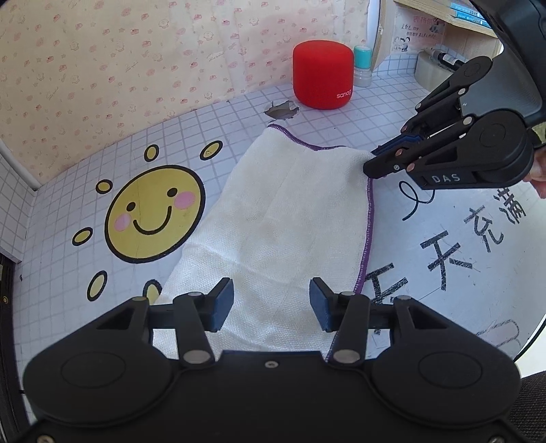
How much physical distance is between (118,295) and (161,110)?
0.825 ft

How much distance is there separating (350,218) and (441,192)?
0.119m

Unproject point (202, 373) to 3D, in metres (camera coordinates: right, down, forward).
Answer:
(-0.017, 0.037, 0.053)

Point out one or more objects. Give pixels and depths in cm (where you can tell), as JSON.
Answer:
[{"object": "books", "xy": [467, 15]}, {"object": "towel", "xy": [280, 211], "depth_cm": 21.1}]

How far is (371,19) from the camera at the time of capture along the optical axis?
27.5 centimetres

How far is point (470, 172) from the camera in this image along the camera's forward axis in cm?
9.9

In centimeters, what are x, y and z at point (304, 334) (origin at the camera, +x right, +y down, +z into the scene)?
(2.3, 7.8, 16.4)

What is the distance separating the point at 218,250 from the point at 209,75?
243mm

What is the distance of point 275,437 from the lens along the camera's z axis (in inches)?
1.39

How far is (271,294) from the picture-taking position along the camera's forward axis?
0.583ft

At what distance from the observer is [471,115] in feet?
0.361

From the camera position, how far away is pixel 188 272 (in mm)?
186

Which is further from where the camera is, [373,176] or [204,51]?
[204,51]

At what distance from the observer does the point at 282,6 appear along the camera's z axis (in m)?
0.231

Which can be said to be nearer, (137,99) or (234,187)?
(234,187)

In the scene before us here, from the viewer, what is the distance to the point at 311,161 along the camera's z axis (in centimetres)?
23.3

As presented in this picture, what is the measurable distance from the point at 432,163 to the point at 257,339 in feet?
0.535

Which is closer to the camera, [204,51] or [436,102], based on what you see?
[436,102]
